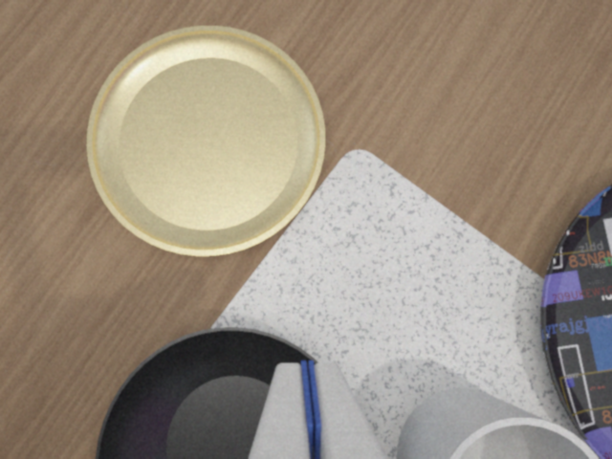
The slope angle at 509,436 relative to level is 0 degrees.
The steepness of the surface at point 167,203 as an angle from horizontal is 0 degrees.
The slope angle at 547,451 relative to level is 90 degrees.
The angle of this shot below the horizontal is 82 degrees.
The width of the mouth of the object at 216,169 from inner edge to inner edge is 0.138m.
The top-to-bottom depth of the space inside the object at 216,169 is 0.009m.
